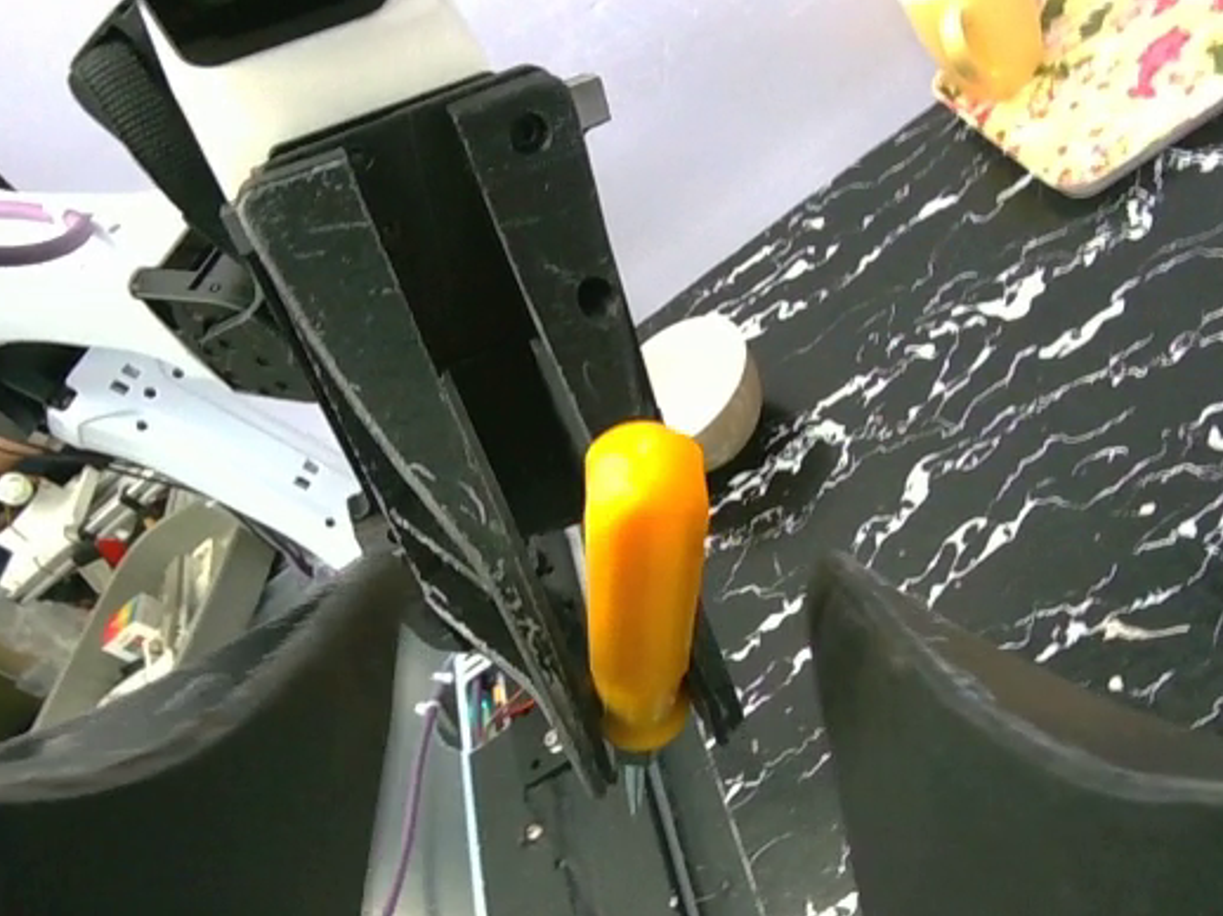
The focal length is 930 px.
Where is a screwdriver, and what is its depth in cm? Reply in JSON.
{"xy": [643, 468], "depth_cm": 11.0}
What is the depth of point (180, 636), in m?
0.913
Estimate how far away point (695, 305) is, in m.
0.769
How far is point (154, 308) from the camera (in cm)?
31.9
